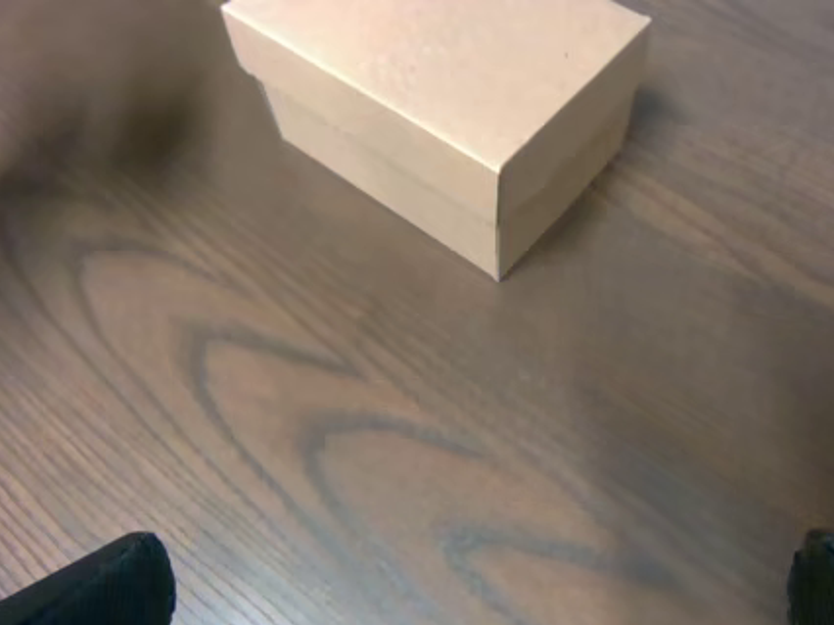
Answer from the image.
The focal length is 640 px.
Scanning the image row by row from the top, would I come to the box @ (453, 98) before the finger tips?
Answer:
yes
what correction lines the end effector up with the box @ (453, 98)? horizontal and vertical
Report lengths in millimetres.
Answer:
13 mm to the left and 54 mm up
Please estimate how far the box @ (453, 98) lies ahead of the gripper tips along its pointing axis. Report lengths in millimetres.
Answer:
259 mm
